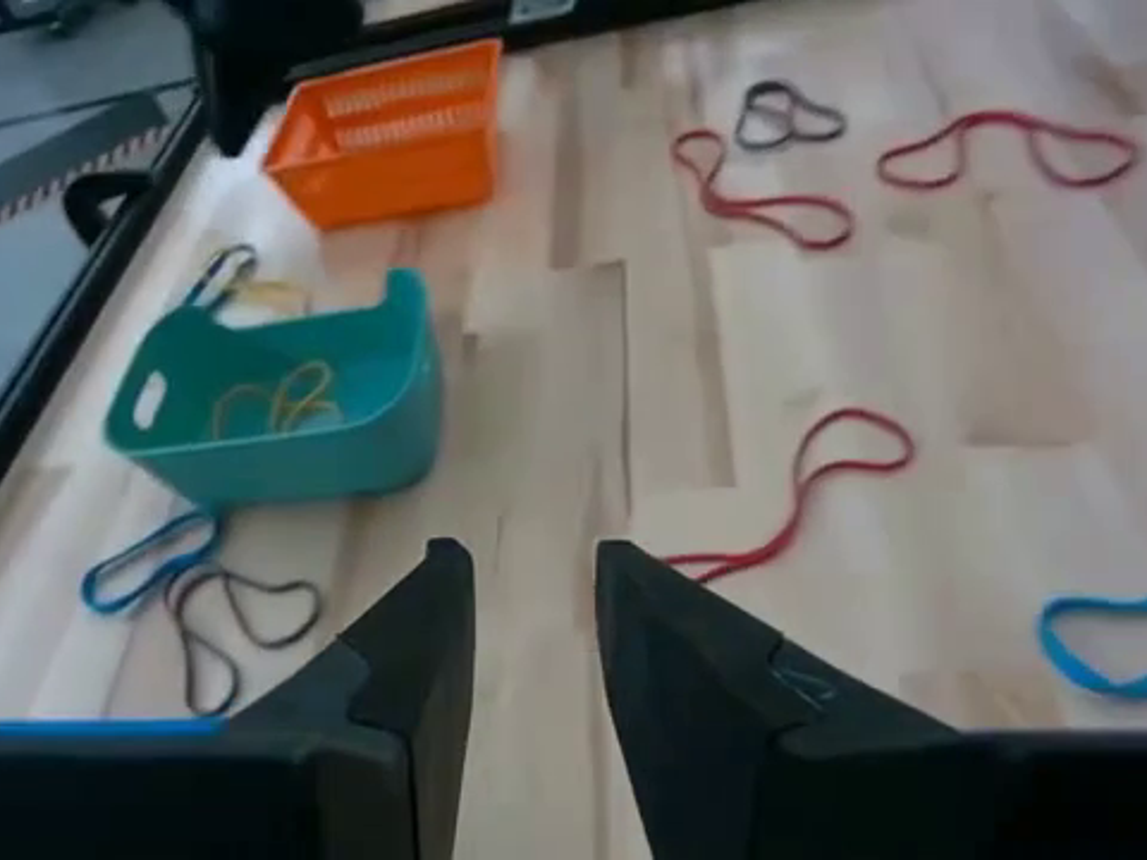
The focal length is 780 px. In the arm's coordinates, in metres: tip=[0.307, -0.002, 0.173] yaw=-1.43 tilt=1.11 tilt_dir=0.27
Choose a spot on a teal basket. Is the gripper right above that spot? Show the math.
Teal basket: pixel (366, 450)
Going straight down, the gripper lands: below the picture
Offset right in the picture: about -0.089 m
Offset up in the picture: about 0.159 m
Picture right, in the arm's axes = (cos(yaw), sin(yaw)) = (cos(-1.43), sin(-1.43)) = (0.140, -0.990)
Picture up, in the arm's axes = (-sin(yaw), cos(yaw)) = (0.990, 0.140)
Move = offset right * picture right + offset up * picture up = -0.089 * (0.140, -0.990) + 0.159 * (0.990, 0.140) = (0.145, 0.110) m
Target = tip + move = (0.307, -0.002) + (0.145, 0.110) = (0.452, 0.108) m
Length of the move = sqrt(0.145^2 + 0.110^2) = 0.182 m
Lined up (within 0.02 m)? 0.182 >= 0.02, so no
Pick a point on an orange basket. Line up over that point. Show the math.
Orange basket: pixel (381, 154)
Going straight down, the gripper lands: below the picture
Offset right in the picture: about -0.094 m
Offset up in the picture: about 0.383 m
Picture right, in the arm's axes = (cos(yaw), sin(yaw)) = (cos(-1.43), sin(-1.43)) = (0.140, -0.990)
Picture up, in the arm's axes = (-sin(yaw), cos(yaw)) = (0.990, 0.140)
Move = offset right * picture right + offset up * picture up = -0.094 * (0.140, -0.990) + 0.383 * (0.990, 0.140) = (0.366, 0.147) m
Target = tip + move = (0.307, -0.002) + (0.366, 0.147) = (0.673, 0.145) m
Length of the move = sqrt(0.366^2 + 0.147^2) = 0.394 m
Already lined up (within 0.02 m)? 0.394 >= 0.02, so no
